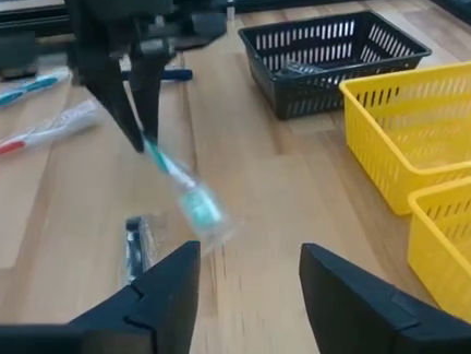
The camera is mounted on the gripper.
What's the lateral misalignment of the black bin at x=351, y=44 relative to the jaws? I need it in cm.
Right by 13.7 centimetres

How much more forward travel do the fingers need to be level with the black bin at x=351, y=44? I need it in cm.
Roughly 34.6 centimetres

Looking at the wrist feed, should the fingers be moved up or down to point at the black bin at x=351, y=44?
Up

